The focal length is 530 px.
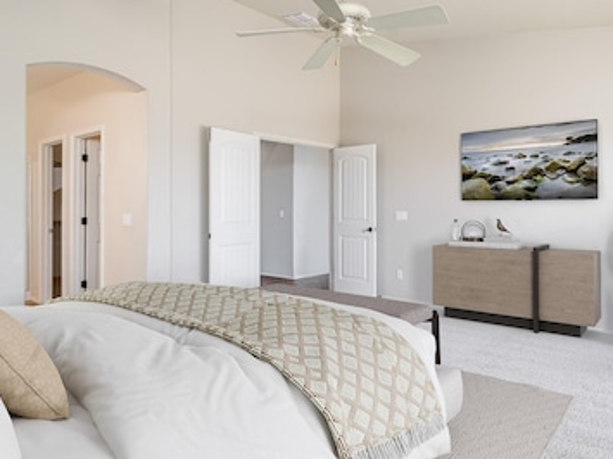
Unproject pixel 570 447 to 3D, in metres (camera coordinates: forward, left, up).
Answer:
(2.63, -1.31, -1.07)

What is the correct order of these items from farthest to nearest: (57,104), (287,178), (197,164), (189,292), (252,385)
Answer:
(287,178), (57,104), (197,164), (189,292), (252,385)

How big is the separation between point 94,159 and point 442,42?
419 centimetres

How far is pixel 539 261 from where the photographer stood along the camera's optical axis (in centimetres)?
490

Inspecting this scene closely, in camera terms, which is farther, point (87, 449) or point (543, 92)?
point (543, 92)

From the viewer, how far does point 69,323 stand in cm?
199

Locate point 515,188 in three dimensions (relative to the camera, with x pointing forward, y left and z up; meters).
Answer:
(5.35, -2.16, 0.42)

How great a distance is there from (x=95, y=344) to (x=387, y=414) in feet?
3.31

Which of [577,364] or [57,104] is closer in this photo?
[577,364]

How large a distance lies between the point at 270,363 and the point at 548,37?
15.7 ft

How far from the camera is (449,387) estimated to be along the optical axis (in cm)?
249

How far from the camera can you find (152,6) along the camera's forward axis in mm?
4356

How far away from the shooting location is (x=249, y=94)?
17.6ft

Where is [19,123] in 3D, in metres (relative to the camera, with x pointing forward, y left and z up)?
(3.60, 1.92, 0.72)

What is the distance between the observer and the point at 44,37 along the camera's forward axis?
146 inches

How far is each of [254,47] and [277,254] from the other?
389cm

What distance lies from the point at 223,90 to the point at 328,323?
11.7 feet

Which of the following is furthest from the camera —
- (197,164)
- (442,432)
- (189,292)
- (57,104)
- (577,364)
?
(57,104)

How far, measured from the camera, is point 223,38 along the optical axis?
5039 millimetres

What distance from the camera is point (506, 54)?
534cm

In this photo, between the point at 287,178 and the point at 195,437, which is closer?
the point at 195,437

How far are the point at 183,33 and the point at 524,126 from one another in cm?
344

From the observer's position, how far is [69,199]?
244 inches
